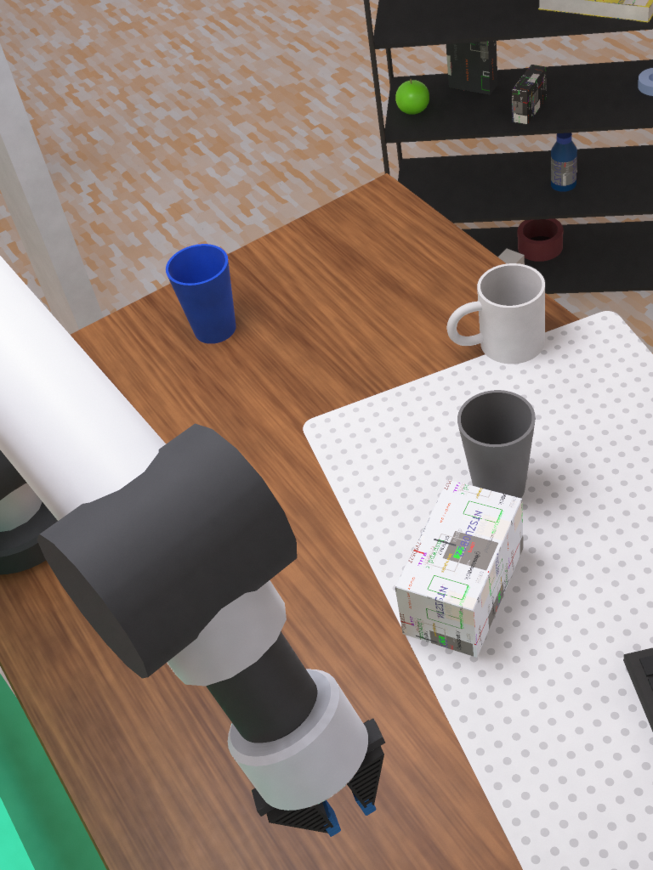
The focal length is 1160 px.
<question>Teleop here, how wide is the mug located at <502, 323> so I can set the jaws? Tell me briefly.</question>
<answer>9.1 cm</answer>
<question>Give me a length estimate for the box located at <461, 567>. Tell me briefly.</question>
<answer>About 14.0 cm.</answer>
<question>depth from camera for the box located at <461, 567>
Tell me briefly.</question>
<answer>It's roughly 95.7 cm from the lens.</answer>
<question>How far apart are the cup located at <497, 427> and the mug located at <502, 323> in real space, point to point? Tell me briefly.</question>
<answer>Roughly 14.0 cm in a straight line.</answer>
